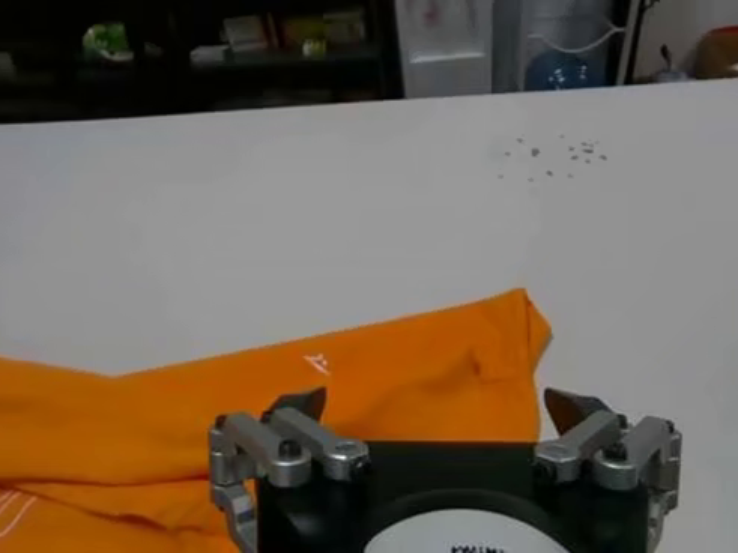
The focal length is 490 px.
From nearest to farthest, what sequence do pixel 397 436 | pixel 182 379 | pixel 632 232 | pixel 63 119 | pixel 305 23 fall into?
pixel 397 436
pixel 182 379
pixel 632 232
pixel 63 119
pixel 305 23

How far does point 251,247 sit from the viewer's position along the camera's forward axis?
470mm

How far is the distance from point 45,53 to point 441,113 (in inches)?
68.02

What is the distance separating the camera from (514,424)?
29.8cm

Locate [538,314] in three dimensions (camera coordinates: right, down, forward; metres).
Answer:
(0.125, 0.028, 0.351)

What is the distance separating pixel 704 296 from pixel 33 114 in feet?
4.463

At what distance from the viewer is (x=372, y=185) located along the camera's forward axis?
0.515 m

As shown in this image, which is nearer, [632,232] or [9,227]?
[632,232]

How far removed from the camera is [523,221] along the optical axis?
43.5cm

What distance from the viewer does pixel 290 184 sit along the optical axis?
541 mm

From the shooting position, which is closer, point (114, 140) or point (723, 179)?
point (723, 179)

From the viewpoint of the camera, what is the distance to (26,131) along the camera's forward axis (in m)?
0.747

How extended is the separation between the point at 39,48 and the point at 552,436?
6.794 feet

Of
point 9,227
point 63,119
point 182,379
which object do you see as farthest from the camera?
point 63,119

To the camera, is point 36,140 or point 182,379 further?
point 36,140

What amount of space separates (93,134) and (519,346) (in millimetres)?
657

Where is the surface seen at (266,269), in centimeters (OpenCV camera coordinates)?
(-8.9, -0.6, 44.3)

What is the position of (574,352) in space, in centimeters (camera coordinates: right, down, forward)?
(14.3, 5.2, 32.8)

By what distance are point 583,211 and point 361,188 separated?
0.723 feet

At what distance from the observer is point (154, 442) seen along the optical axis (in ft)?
1.066

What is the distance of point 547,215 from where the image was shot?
0.435 meters

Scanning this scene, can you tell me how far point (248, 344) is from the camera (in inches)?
15.09

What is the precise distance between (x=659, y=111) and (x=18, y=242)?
70.8cm
